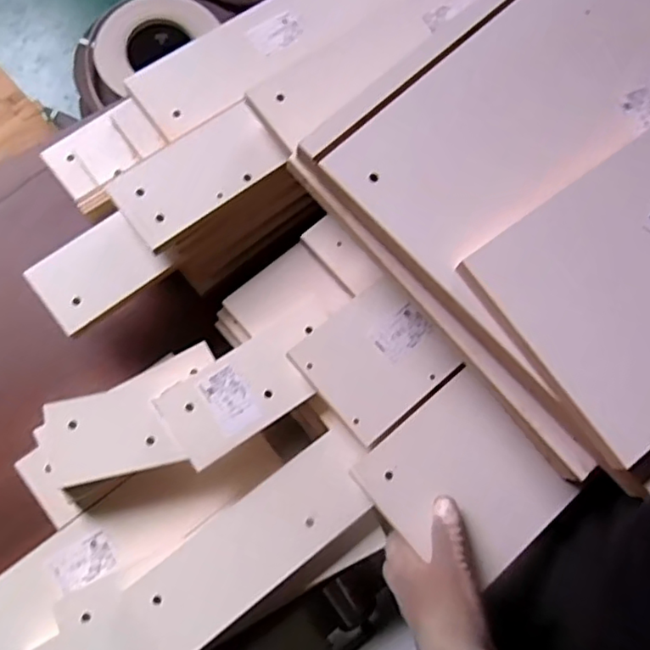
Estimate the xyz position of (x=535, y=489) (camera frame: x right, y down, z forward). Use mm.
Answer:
(182, 142, 501)

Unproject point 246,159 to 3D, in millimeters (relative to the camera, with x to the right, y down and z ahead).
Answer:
(-76, -160, 564)

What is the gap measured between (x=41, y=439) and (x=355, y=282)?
338mm

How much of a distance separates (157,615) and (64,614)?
0.09 meters

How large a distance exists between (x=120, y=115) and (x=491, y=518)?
21.72 inches

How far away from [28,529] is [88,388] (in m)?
0.14

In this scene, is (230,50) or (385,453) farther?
(230,50)

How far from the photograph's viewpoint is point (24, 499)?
0.56m

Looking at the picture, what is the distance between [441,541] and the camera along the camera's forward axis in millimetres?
470

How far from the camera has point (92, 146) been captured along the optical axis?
0.64 metres

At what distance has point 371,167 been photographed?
454mm

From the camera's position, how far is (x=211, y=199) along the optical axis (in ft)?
1.82

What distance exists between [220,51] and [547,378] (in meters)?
0.49

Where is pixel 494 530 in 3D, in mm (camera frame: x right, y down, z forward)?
(143, 174, 492)

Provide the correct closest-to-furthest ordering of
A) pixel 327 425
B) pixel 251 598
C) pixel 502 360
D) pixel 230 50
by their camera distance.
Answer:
pixel 502 360
pixel 251 598
pixel 327 425
pixel 230 50

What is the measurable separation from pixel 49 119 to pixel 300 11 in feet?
3.44

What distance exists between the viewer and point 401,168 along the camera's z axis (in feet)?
1.50

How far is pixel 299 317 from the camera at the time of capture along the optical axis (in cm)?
58.0

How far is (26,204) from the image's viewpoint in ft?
2.02

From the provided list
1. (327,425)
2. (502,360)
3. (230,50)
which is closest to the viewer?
(502,360)

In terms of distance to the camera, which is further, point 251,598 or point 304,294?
point 304,294

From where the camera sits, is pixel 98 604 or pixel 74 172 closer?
pixel 98 604

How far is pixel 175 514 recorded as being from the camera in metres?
0.56
